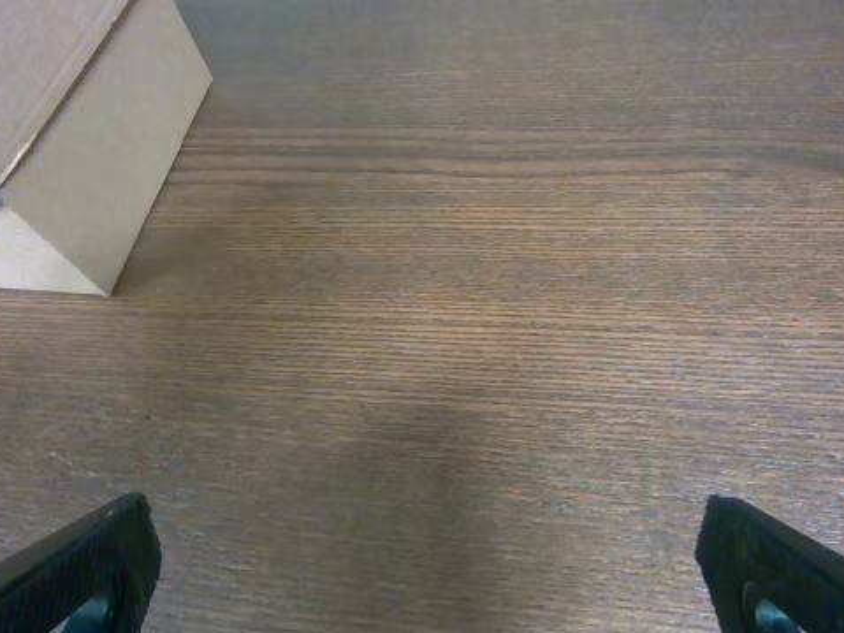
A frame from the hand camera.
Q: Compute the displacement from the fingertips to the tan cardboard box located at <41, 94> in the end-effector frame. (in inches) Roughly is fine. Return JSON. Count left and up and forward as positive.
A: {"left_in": 5, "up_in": 2, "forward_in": 5}
